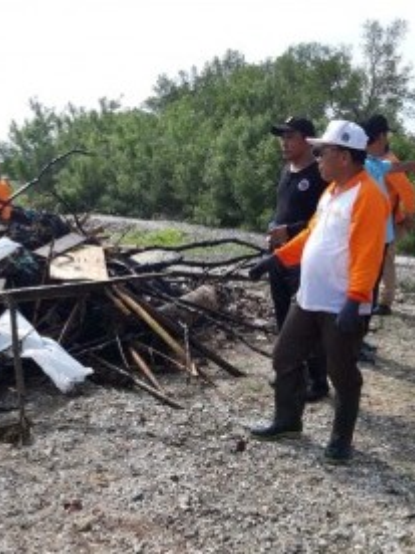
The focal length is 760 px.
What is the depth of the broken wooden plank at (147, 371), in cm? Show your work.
Edge pixels: (129, 347), (161, 390)
True size ≈ 40.8 cm
Size in the image = √((161 - 129)² + (390 - 347)²) = 54 px
Distance from the camera = focal length · true size / size in the image = 760 · 40.8 / 54 = 574.2 cm
